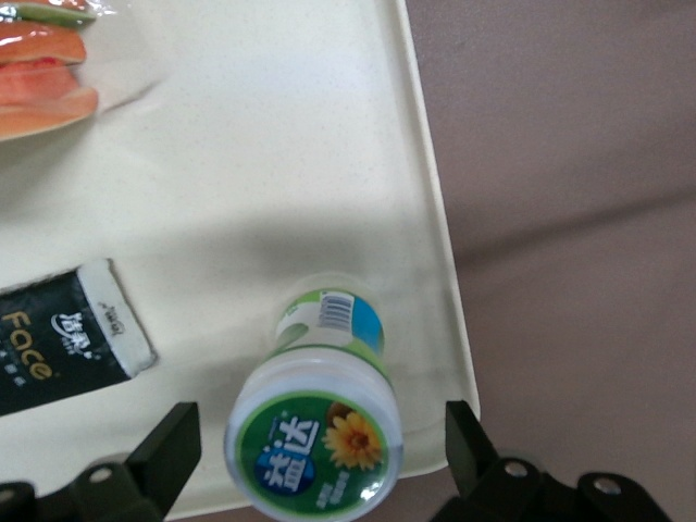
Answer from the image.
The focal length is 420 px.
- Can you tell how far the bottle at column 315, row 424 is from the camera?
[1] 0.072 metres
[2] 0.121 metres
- 2
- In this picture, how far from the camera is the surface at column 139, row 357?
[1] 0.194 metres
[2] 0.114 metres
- 1
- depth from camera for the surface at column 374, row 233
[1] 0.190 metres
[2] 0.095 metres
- 1
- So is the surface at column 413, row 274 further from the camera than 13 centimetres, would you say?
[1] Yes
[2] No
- 1
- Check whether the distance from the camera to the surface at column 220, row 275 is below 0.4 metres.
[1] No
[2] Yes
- 2
